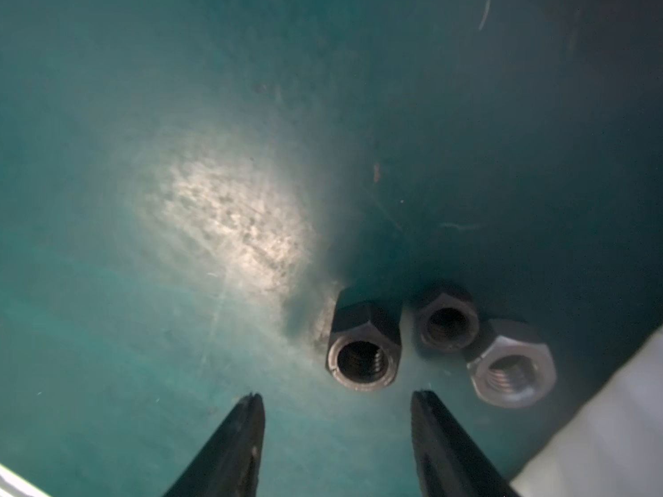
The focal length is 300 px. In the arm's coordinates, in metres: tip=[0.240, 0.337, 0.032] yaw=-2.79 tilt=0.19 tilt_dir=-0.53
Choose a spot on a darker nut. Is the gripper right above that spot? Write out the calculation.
Darker nut: at (364, 342)
Where the gripper would land: (337, 377)
Offset right in the image ≈ 0.009 m
Offset up in the image ≈ 0.020 m
Image right, in the arm's axes = (cos(yaw), sin(yaw)) = (cos(-2.79), sin(-2.79)) = (-0.939, -0.344)
Image up, in the arm's axes = (-sin(yaw), cos(yaw)) = (0.344, -0.939)
Move = offset right × image right + offset up × image up = 0.009 × (-0.939, -0.344) + 0.020 × (0.344, -0.939) = (-0.002, -0.022) m
Target = tip + move = (0.240, 0.337) + (-0.002, -0.022) = (0.238, 0.315) m
Distance to move = √((-0.002)² + (-0.022)²) = 0.022 m
Lined up (within 0.02 m)? 0.022 ≥ 0.02, so no
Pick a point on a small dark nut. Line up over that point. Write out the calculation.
Small dark nut: at (445, 309)
Where the gripper would land: (337, 377)
Offset right in the image ≈ 0.035 m
Offset up in the image ≈ 0.032 m
Image right, in the arm's axes = (cos(yaw), sin(yaw)) = (cos(-2.79), sin(-2.79)) = (-0.939, -0.344)
Image up, in the arm's axes = (-sin(yaw), cos(yaw)) = (0.344, -0.939)
Move = offset right × image right + offset up × image up = 0.035 × (-0.939, -0.344) + 0.032 × (0.344, -0.939) = (-0.022, -0.042) m
Target = tip + move = (0.240, 0.337) + (-0.022, -0.042) = (0.218, 0.295) m
Distance to move = √((-0.022)² + (-0.042)²) = 0.047 m
Lined up already (within 0.02 m)? 0.047 ≥ 0.02, so no
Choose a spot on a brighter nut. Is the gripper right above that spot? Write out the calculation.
Brighter nut: at (510, 363)
Where the gripper would land: (337, 377)
Offset right in the image ≈ 0.058 m
Offset up in the image ≈ 0.015 m
Image right, in the arm's axes = (cos(yaw), sin(yaw)) = (cos(-2.79), sin(-2.79)) = (-0.939, -0.344)
Image up, in the arm's axes = (-sin(yaw), cos(yaw)) = (0.344, -0.939)
Move = offset right × image right + offset up × image up = 0.058 × (-0.939, -0.344) + 0.015 × (0.344, -0.939) = (-0.049, -0.034) m
Target = tip + move = (0.240, 0.337) + (-0.049, -0.034) = (0.191, 0.303) m
Distance to move = √((-0.049)² + (-0.034)²) = 0.060 m
Lined up (within 0.02 m)? 0.060 ≥ 0.02, so no
